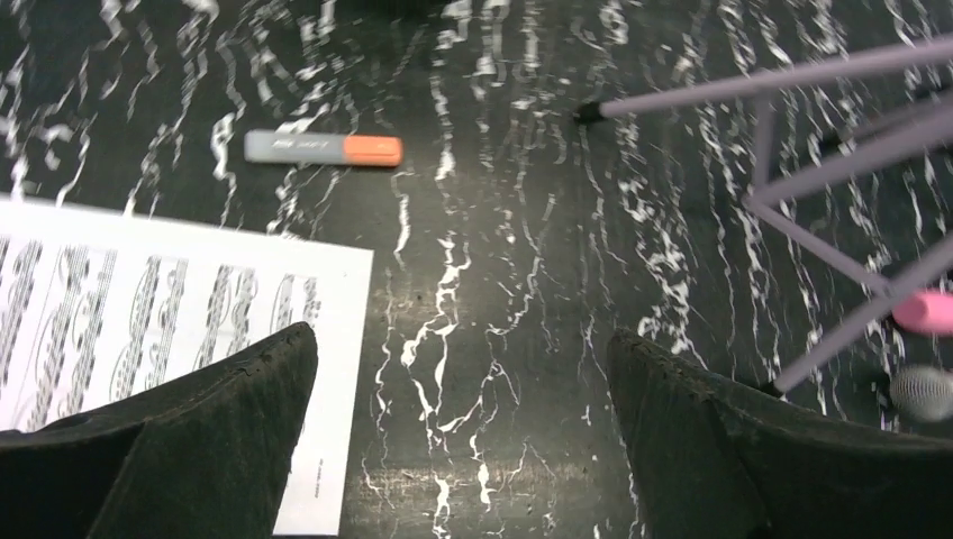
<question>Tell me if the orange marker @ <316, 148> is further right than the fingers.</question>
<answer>nope</answer>
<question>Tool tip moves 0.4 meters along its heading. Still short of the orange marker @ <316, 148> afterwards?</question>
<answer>nope</answer>
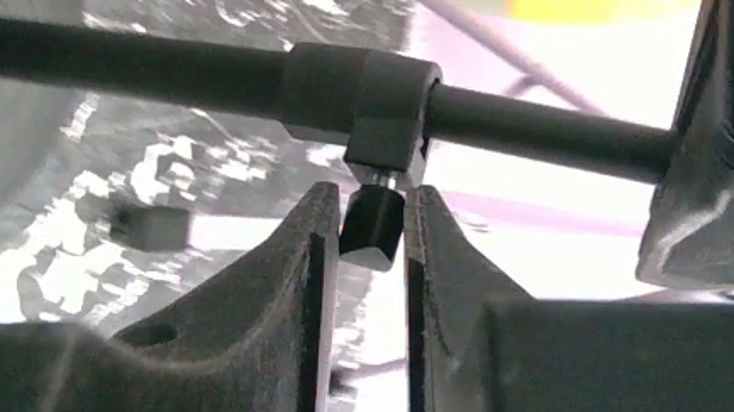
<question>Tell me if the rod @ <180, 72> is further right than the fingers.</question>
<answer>nope</answer>
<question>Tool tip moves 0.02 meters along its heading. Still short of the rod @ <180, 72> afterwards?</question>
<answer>yep</answer>
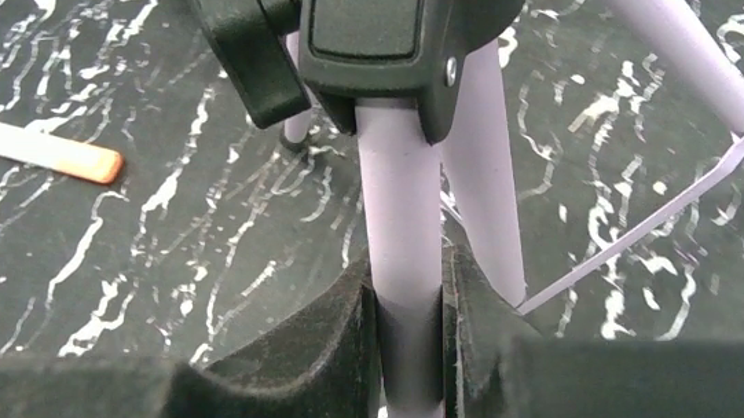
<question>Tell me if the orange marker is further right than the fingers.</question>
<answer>nope</answer>
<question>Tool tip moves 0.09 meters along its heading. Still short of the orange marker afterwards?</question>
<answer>yep</answer>
